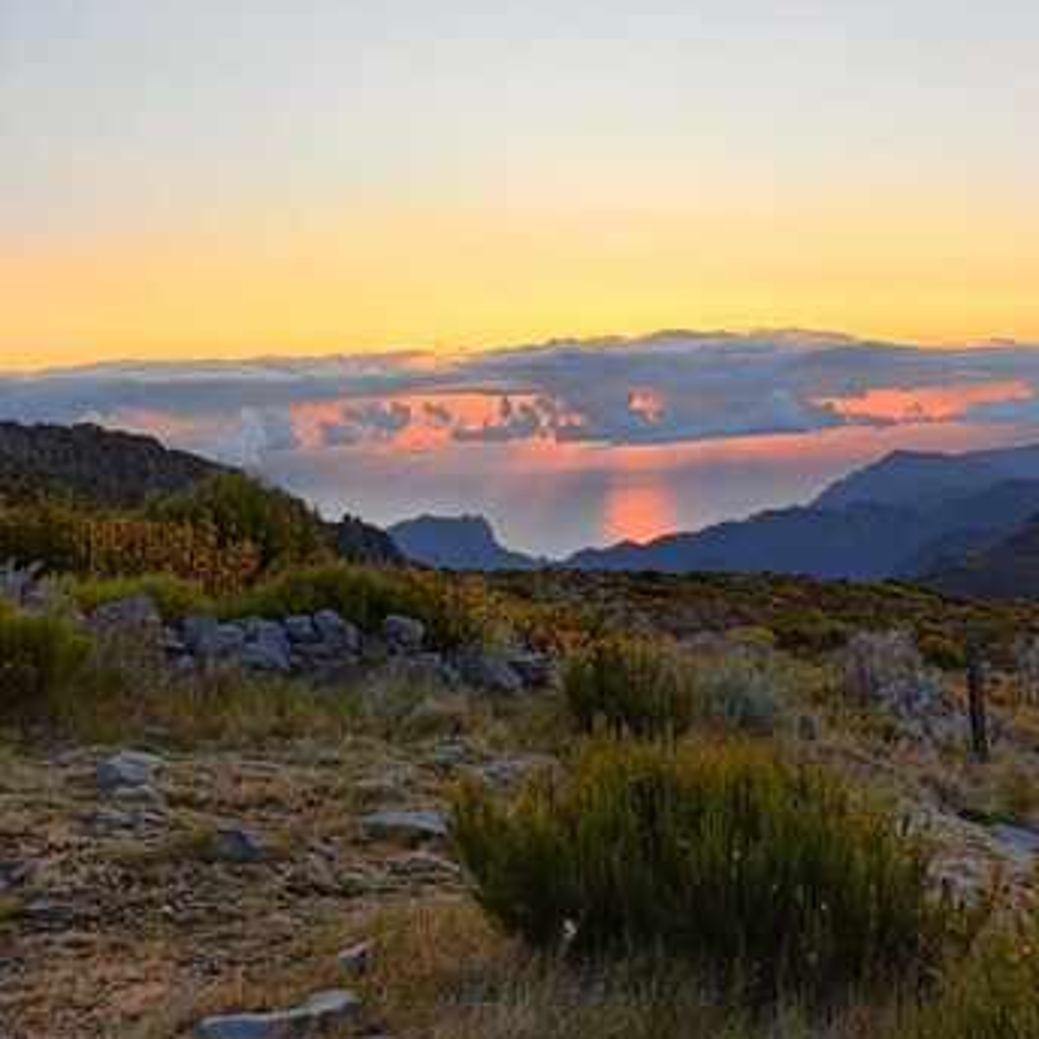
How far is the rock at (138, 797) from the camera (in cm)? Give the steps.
Edge pixels: (111, 794), (166, 803)
Real span ≈ 27.5 cm
Apparent span = √((166 − 111)² + (803 − 794)²) = 56 px
Focal length ≈ 1580 px
Depth = focal length × real span / apparent span = 1580 × 27.5 / 56 = 775.9 cm
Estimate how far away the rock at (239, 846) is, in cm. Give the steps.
Edge pixels: (214, 844), (264, 844)
Real span ≈ 22.0 cm
Apparent span = 264 − 214 = 50 px
Depth = focal length × real span / apparent span = 1580 × 22.0 / 50 = 695.2 cm
